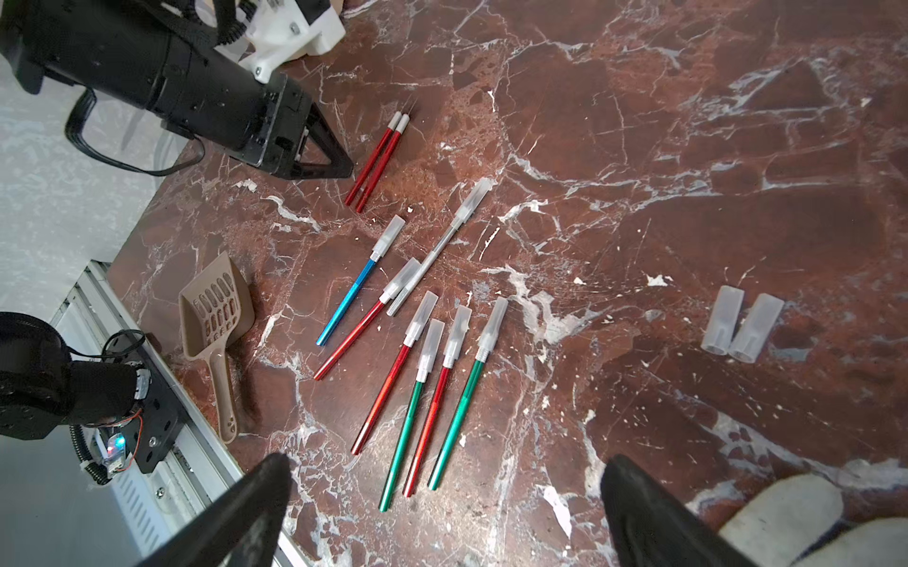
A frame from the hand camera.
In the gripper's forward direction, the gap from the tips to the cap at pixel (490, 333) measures 14.2cm.
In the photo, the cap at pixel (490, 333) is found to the right of the gripper.
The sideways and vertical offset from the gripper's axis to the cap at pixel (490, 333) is 3.5cm right and 5.3cm down.
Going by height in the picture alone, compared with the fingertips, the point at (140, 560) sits lower.
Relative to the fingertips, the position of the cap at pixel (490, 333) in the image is higher.
